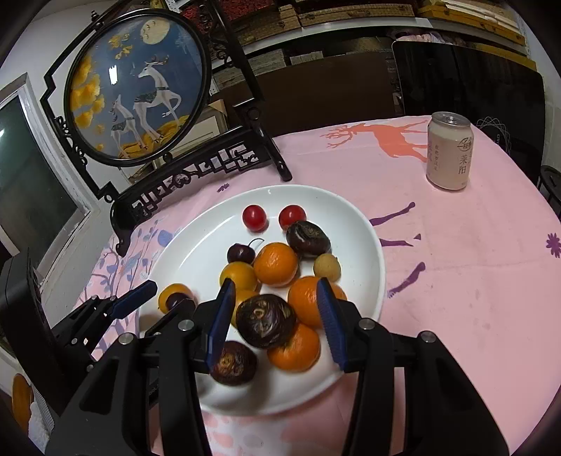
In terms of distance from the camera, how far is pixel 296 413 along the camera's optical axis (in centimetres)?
11.9

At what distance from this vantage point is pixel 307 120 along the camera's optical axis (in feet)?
3.113

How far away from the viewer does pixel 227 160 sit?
38.4cm

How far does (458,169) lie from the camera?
182 mm

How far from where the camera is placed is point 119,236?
0.375m

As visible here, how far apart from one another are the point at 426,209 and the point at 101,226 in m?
1.424

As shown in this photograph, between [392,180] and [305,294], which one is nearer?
[305,294]

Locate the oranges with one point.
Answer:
[294, 347]

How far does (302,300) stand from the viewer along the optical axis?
143 millimetres

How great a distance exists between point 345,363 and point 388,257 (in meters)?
0.149

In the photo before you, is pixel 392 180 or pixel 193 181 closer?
pixel 392 180

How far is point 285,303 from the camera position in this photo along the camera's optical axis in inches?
5.33

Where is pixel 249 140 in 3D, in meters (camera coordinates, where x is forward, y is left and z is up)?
(0.364, 0.051, 0.159)

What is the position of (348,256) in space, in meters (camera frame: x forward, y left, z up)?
(0.192, -0.066, -0.025)

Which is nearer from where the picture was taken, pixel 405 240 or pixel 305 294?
pixel 305 294

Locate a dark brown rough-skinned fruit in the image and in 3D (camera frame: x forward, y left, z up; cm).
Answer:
(266, 324), at (12.4, 0.7, -5.9)

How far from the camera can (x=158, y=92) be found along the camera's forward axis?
0.271m

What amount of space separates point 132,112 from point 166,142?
9.3cm

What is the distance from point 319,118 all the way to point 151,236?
0.901 m

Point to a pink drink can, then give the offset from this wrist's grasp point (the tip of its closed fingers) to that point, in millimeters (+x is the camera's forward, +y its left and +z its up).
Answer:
[450,151], offset (46, -196, 125)
